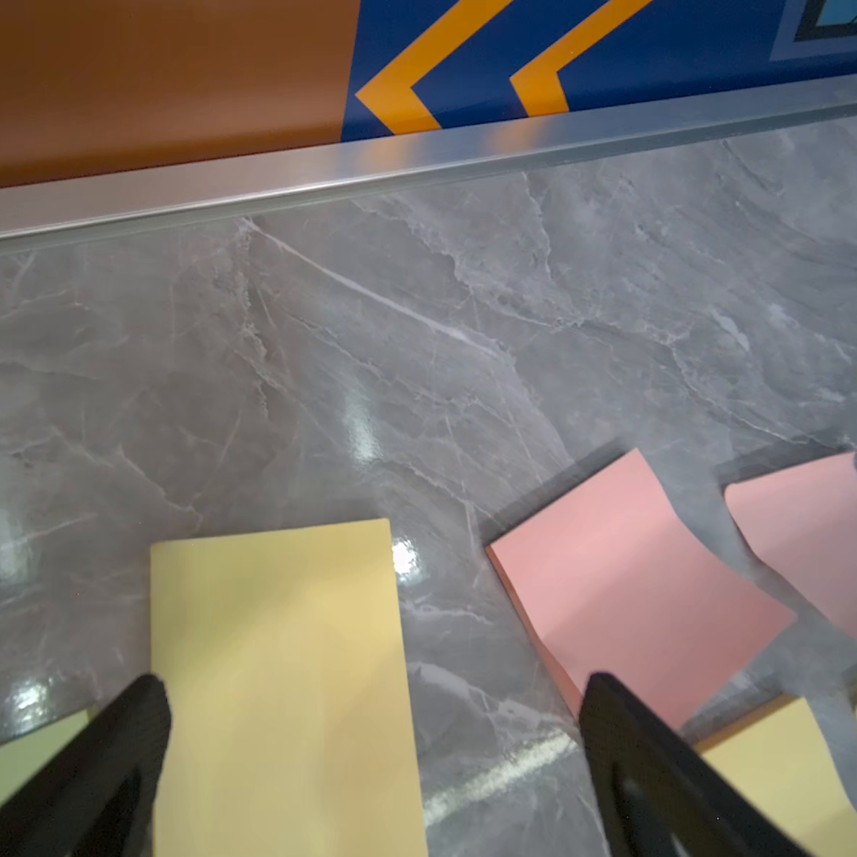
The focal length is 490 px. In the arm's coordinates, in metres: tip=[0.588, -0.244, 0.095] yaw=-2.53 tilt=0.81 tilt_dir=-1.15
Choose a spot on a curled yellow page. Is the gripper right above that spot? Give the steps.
Curled yellow page: at (289, 765)
Spot straight below the gripper: (339, 661)
Error right in the picture ≈ -0.013 m
Error up in the picture ≈ -0.026 m
Picture right, in the arm's axes = (cos(yaw), sin(yaw)) = (cos(-2.53), sin(-2.53)) = (-0.819, -0.574)
Picture up, in the arm's axes = (-sin(yaw), cos(yaw)) = (0.574, -0.819)
Move = error right * picture right + error up * picture up = -0.013 * (-0.819, -0.574) + (-0.026) * (0.574, -0.819) = (-0.004, 0.029) m
Target = tip + move = (0.588, -0.244) + (-0.004, 0.029) = (0.584, -0.215) m
Distance to move = sqrt((-0.004)^2 + 0.029^2) = 0.029 m
Lined up (within 0.02 m)? 0.029 >= 0.02, so no
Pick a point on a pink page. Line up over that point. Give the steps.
Pink page: at (632, 603)
Spot straight below the gripper: (339, 661)
Error right in the picture ≈ 0.108 m
Error up in the picture ≈ 0.016 m
Picture right, in the arm's axes = (cos(yaw), sin(yaw)) = (cos(-2.53), sin(-2.53)) = (-0.819, -0.574)
Picture up, in the arm's axes = (-sin(yaw), cos(yaw)) = (0.574, -0.819)
Move = error right * picture right + error up * picture up = 0.108 * (-0.819, -0.574) + 0.016 * (0.574, -0.819) = (-0.079, -0.075) m
Target = tip + move = (0.588, -0.244) + (-0.079, -0.075) = (0.509, -0.319) m
Distance to move = sqrt((-0.079)^2 + (-0.075)^2) = 0.109 m
Already lined up (within 0.02 m)? 0.109 >= 0.02, so no
